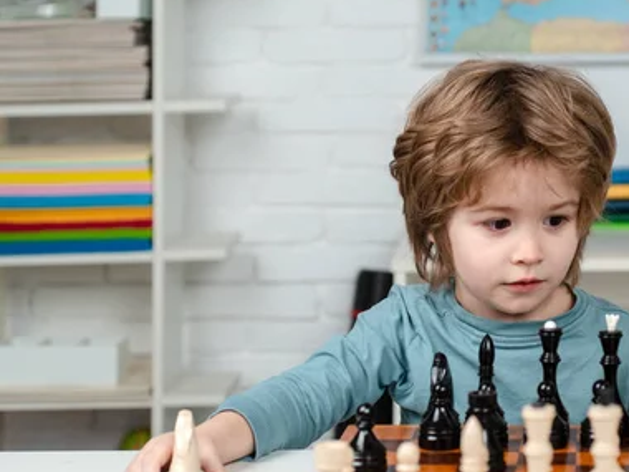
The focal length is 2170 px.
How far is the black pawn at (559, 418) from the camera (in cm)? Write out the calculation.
Edges: (542, 381), (566, 447)
Actual span: about 5.0 cm
Span in the image = sqrt((566 - 542)^2 + (447 - 381)^2) = 70 px
Distance from the camera = focal length * actual span / span in the image = 2170 * 5.0 / 70 = 155.0 cm
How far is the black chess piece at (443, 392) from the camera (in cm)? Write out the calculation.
Edges: (444, 353), (455, 419)
Actual span: about 4.9 cm
Span in the image = sqrt((455 - 444)^2 + (419 - 353)^2) = 67 px
Distance from the camera = focal length * actual span / span in the image = 2170 * 4.9 / 67 = 158.7 cm
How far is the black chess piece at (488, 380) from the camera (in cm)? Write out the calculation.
Edges: (486, 333), (496, 409)
Actual span: about 5.7 cm
Span in the image = sqrt((496 - 486)^2 + (409 - 333)^2) = 77 px
Distance from the camera = focal length * actual span / span in the image = 2170 * 5.7 / 77 = 160.6 cm
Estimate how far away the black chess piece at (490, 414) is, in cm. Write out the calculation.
Edges: (483, 387), (506, 449)
Actual span: about 4.6 cm
Span in the image = sqrt((506 - 483)^2 + (449 - 387)^2) = 66 px
Distance from the camera = focal length * actual span / span in the image = 2170 * 4.6 / 66 = 151.2 cm
